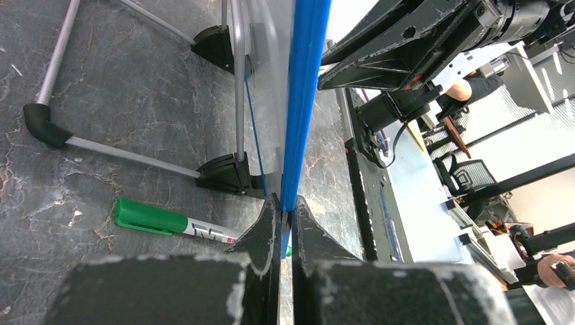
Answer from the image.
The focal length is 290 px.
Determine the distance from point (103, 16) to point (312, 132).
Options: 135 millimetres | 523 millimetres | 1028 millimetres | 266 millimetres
266 millimetres
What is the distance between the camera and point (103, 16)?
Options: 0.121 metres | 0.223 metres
0.223 metres
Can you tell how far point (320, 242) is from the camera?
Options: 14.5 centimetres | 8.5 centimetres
8.5 centimetres
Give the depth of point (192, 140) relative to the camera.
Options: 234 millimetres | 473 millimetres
234 millimetres
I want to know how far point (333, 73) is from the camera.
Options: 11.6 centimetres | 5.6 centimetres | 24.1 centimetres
24.1 centimetres
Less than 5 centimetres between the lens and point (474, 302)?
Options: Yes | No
Yes
